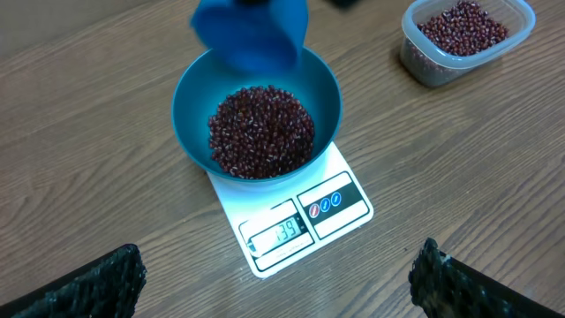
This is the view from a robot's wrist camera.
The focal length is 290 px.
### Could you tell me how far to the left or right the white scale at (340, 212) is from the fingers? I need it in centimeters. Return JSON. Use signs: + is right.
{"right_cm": 6.5}

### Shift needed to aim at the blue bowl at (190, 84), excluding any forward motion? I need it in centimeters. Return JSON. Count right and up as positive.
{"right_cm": -9.9, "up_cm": 1.0}

